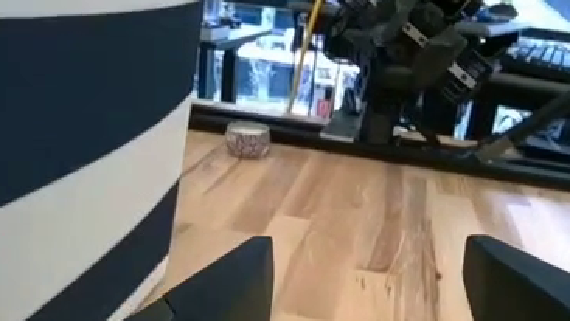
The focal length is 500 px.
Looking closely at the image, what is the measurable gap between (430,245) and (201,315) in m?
0.569

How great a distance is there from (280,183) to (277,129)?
0.181 m

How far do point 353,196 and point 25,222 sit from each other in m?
0.553

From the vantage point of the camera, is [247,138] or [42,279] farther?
[247,138]

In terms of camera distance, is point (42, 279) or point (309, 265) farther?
point (309, 265)

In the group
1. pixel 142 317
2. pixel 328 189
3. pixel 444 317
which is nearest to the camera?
pixel 142 317

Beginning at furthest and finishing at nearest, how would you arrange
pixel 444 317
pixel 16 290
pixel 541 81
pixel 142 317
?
pixel 541 81 > pixel 444 317 > pixel 16 290 > pixel 142 317

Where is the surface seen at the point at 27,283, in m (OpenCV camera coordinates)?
(-0.116, 0.055, 0.229)

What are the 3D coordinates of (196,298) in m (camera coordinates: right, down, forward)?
(-0.013, 0.020, 0.074)

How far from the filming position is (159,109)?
31.8 centimetres

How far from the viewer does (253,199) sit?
67.7 centimetres

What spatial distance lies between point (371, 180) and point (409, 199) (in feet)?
0.253

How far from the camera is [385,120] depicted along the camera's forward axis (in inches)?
34.09

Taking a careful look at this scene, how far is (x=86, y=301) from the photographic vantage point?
0.950 feet

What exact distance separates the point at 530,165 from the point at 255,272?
96.1cm

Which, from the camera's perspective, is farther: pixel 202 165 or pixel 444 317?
pixel 202 165

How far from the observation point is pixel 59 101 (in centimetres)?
21.7

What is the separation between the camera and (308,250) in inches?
22.05

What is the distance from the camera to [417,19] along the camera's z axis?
1.836 feet

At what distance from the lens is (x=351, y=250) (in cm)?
57.1

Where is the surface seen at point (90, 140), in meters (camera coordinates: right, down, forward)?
(-0.094, -0.010, 0.249)

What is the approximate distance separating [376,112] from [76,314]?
0.662 meters

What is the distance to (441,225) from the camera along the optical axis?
2.159 feet
